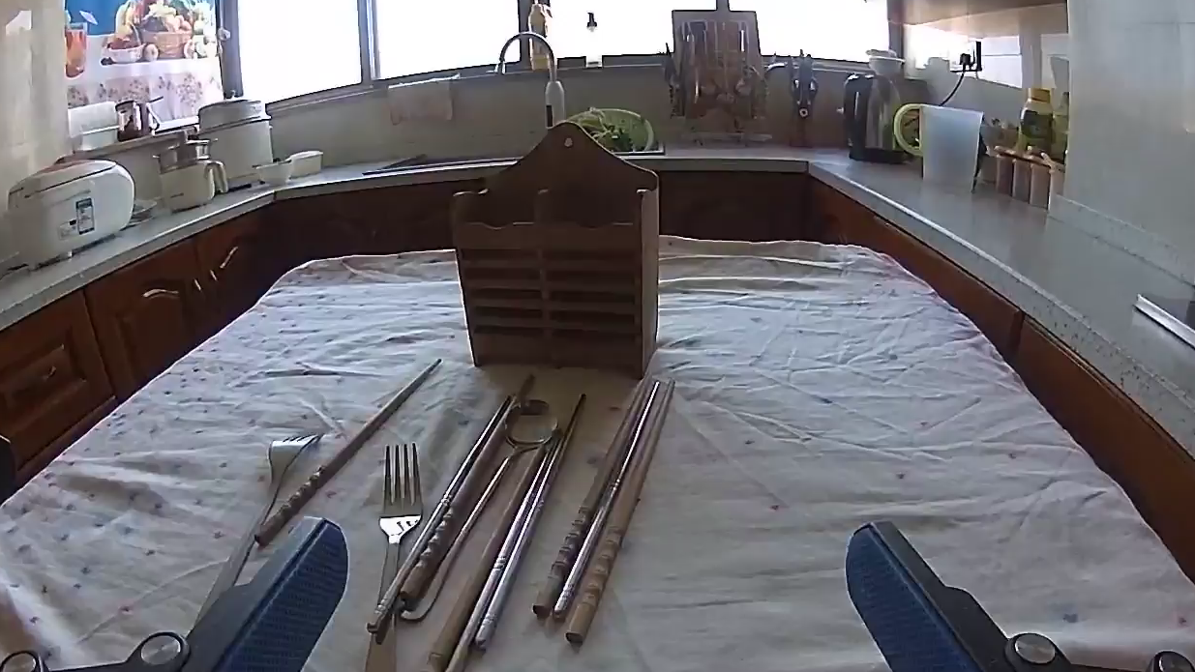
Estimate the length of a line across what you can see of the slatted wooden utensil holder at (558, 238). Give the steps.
True span ≈ 19.1 cm
Edges: (552, 364), (558, 125)
Apparent span = √((558 - 552)² + (364 - 125)²) = 239 px
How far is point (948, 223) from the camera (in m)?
0.669
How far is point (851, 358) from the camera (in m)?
0.449
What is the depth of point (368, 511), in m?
0.305
